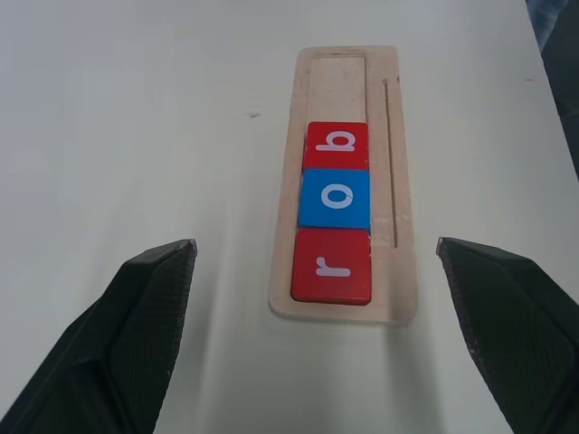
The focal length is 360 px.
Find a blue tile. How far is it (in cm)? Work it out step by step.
Pixel: (335, 201)
Opposite edges: (300, 197), (369, 200)
Span in the image = √((369 − 300)² + (200 − 197)²) = 69 px
Physical span ≈ 3.1 cm
Distance from the camera = focal length × physical span / span in the image = 360 × 3.1 / 69 = 16.2 cm
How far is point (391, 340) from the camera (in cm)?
13.8
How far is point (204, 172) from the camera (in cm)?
18.8
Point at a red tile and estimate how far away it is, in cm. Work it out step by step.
Pixel: (330, 257)
Opposite edges: (293, 267), (370, 267)
Span in the image = 370 − 293 = 77 px
Physical span ≈ 3.1 cm
Distance from the camera = focal length × physical span / span in the image = 360 × 3.1 / 77 = 14.5 cm
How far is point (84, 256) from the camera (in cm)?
16.9
